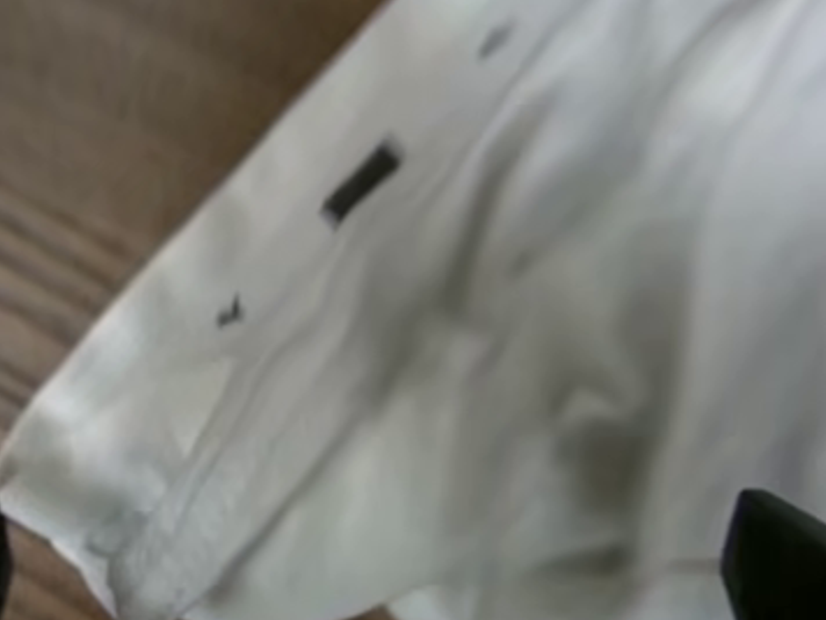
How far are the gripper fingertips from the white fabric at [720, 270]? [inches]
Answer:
Right now, the white fabric is 2.7 inches from the gripper tips.
